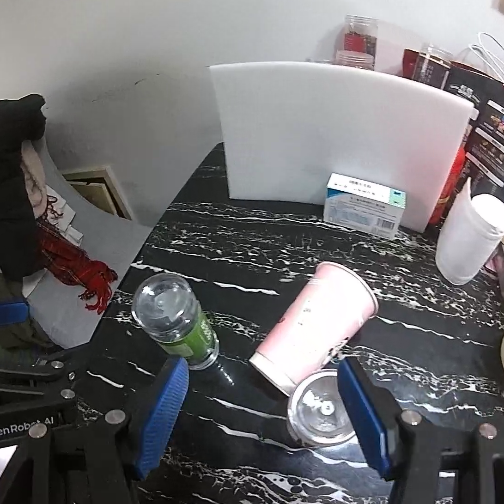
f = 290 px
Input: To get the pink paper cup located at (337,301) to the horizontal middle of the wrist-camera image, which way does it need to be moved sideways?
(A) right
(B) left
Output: (B) left
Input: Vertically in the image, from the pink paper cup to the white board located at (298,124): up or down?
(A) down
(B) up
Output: (B) up
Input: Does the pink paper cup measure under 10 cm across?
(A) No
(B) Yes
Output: (B) Yes
